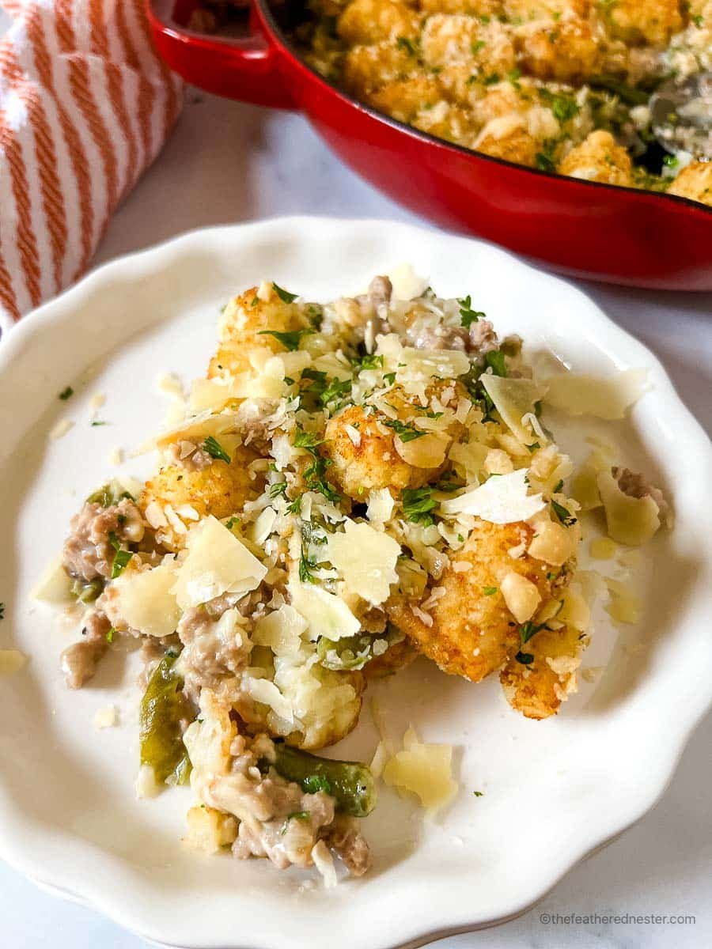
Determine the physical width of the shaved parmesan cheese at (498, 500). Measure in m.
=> 0.011 m
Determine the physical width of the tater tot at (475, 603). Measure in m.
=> 0.022 m
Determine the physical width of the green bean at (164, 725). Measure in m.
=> 0.010 m
